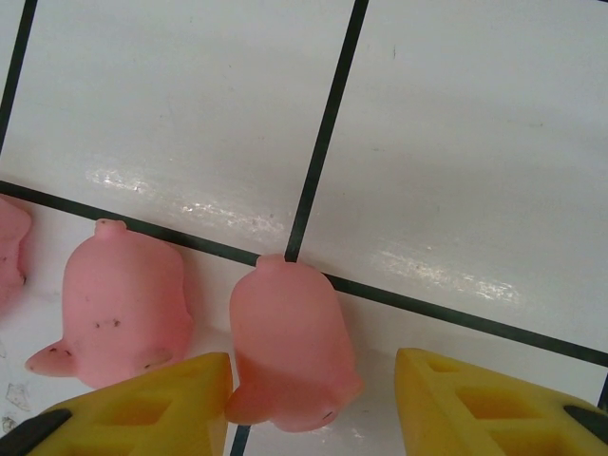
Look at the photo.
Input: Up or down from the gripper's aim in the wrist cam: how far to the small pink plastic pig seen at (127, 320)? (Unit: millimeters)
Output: 12 up
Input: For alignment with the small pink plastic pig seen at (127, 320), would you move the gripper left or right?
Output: left
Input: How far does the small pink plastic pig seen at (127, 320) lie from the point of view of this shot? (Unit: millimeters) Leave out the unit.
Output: 91
